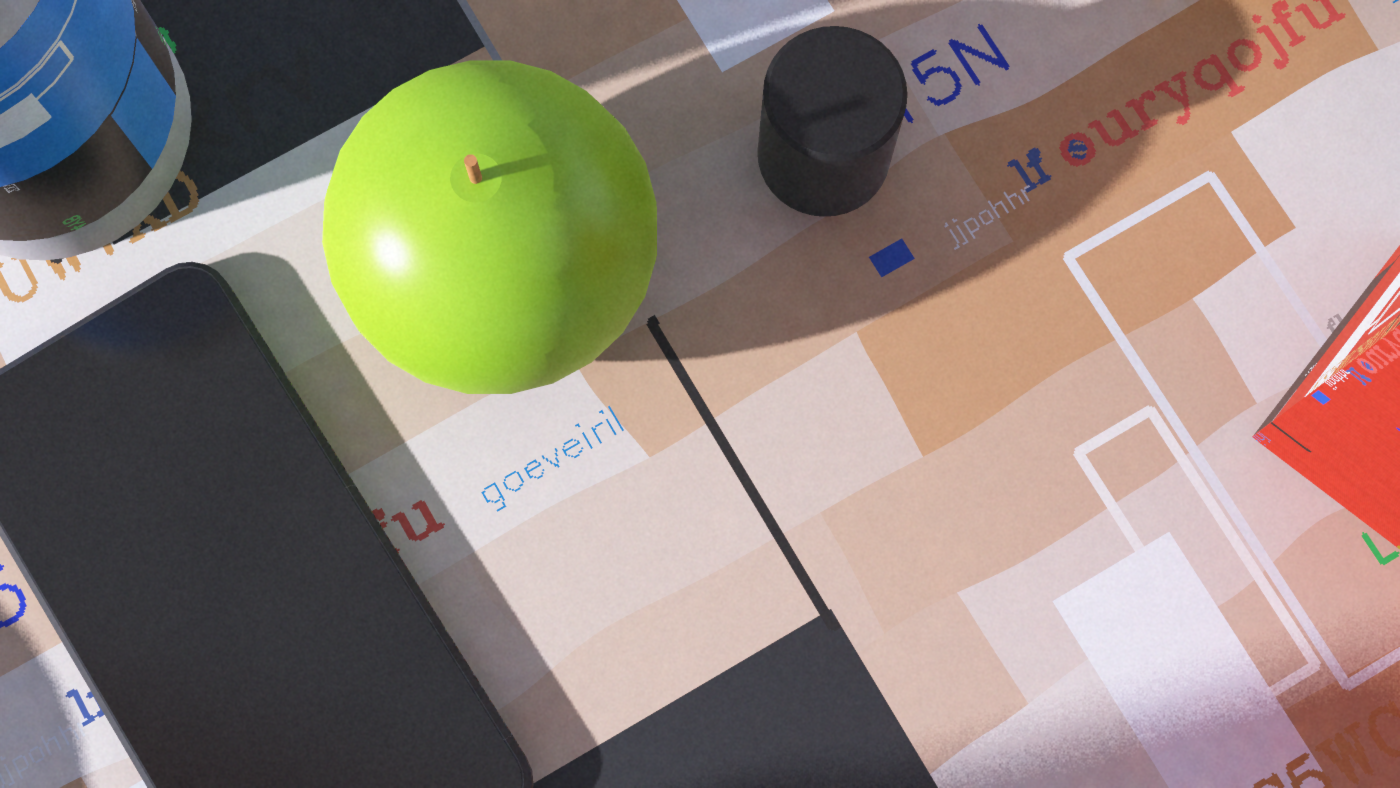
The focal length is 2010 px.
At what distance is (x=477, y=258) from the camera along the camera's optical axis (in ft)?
1.303

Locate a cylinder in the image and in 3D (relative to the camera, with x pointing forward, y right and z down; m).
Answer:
(830, 120), at (0.429, 0.028, -0.058)

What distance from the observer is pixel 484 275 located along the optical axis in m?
0.398

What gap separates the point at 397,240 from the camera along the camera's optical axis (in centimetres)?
40.0

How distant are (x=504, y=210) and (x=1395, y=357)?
172mm

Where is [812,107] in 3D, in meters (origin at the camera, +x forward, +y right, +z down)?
(0.430, 0.024, -0.061)

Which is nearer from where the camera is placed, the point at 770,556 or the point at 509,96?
the point at 509,96

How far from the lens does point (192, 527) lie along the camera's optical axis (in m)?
0.440

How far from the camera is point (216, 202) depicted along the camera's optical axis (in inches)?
18.34

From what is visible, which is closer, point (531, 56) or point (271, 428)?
point (271, 428)

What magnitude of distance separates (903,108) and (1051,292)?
62 millimetres

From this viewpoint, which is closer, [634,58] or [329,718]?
[329,718]

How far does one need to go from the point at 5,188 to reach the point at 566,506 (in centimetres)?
13.7

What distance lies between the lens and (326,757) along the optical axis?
0.429 metres

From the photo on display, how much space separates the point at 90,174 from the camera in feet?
1.407

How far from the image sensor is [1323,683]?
1.449 ft

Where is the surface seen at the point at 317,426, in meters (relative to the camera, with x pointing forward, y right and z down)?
(0.447, -0.085, 0.007)

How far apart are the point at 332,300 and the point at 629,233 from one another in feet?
0.281
